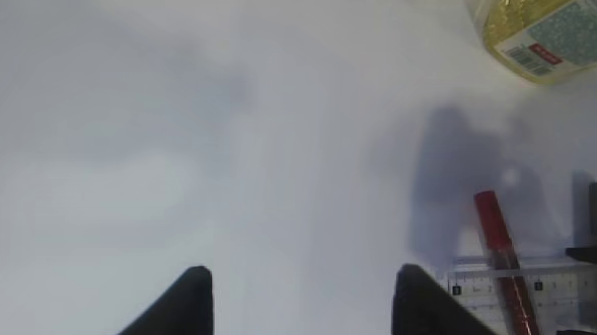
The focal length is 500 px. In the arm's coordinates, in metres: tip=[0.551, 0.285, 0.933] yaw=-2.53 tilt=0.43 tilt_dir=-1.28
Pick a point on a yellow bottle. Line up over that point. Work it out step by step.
Yellow bottle: at (552, 22)
Where the gripper would land: (258, 235)
Gap right in the image ≈ 0.139 m
Gap up in the image ≈ 0.110 m
Image right, in the arm's axes = (cos(yaw), sin(yaw)) = (cos(-2.53), sin(-2.53)) = (-0.819, -0.574)
Image up, in the arm's axes = (-sin(yaw), cos(yaw)) = (0.574, -0.819)
Move = gap right × image right + gap up × image up = 0.139 × (-0.819, -0.574) + 0.110 × (0.574, -0.819) = (-0.051, -0.170) m
Goal = tip + move = (0.551, 0.285) + (-0.051, -0.170) = (0.500, 0.115) m
Length of the move = √((-0.051)² + (-0.170)²) = 0.177 m
Lined up to begin with (within 0.02 m)? 0.177 ≥ 0.02, so no
